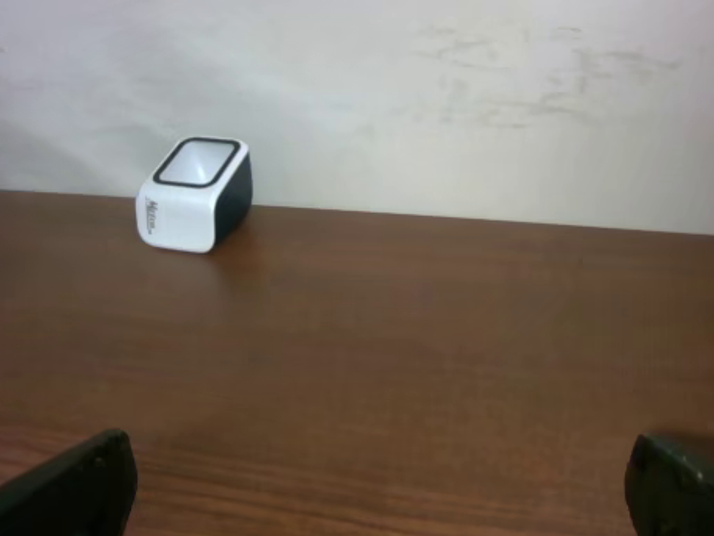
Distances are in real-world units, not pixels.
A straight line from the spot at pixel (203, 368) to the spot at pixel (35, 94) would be 18.7 inches long.
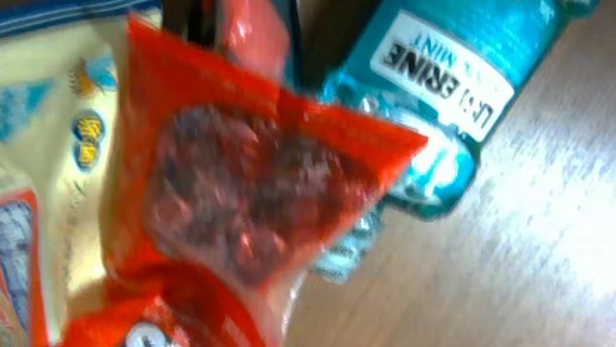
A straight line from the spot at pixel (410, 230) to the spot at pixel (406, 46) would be 3.6 inches long.
